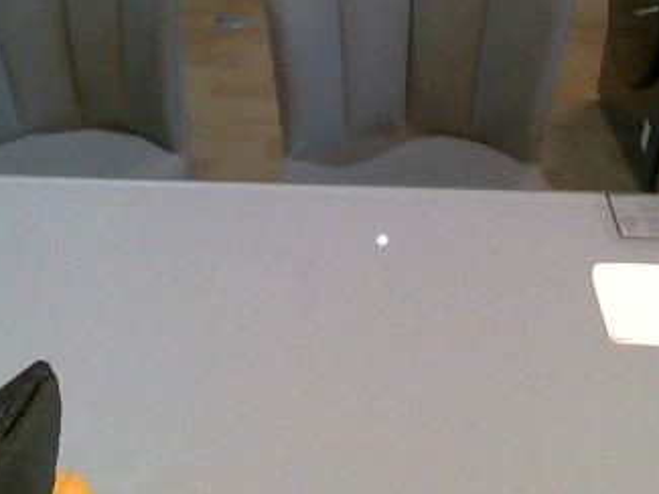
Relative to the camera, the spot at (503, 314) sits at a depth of 65.6 cm.
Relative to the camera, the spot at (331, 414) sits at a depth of 56.9 cm.
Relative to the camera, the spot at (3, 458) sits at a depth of 8.4 cm.
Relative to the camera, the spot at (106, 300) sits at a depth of 67.5 cm.
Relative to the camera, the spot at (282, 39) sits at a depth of 118.7 cm.
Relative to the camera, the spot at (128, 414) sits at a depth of 56.7 cm.
